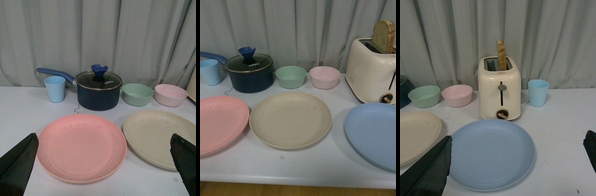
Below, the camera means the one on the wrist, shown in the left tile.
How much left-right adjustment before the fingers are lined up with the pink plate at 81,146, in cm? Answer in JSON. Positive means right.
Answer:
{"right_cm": -2.1}
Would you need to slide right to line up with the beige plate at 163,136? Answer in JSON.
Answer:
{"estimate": true}
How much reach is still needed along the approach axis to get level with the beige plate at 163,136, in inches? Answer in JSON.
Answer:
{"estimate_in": 10.7}
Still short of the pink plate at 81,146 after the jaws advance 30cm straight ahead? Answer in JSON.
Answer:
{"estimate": false}
